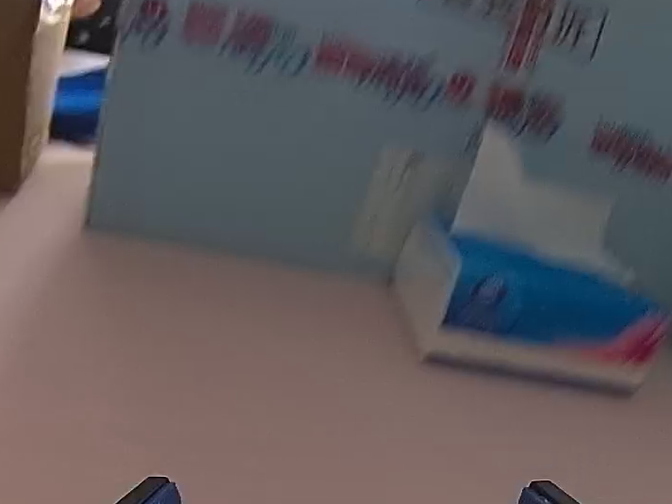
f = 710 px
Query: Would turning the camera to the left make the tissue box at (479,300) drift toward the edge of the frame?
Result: yes
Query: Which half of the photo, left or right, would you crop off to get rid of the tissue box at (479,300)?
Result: right
